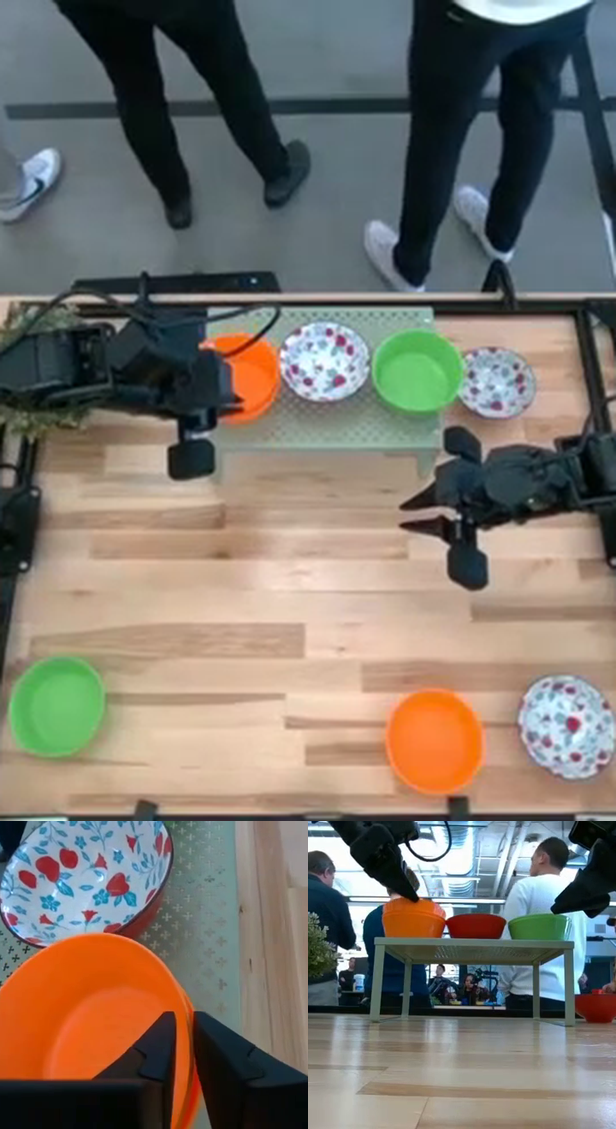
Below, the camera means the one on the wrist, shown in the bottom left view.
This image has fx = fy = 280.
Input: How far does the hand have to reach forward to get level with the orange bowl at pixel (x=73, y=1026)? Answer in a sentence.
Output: The forward distance from the fingertips along the gripper's pointing direction to the orange bowl at pixel (x=73, y=1026) is 4 centimetres.
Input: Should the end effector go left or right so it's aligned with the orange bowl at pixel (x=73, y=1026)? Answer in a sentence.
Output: To reach the orange bowl at pixel (x=73, y=1026), the hand has to go left.
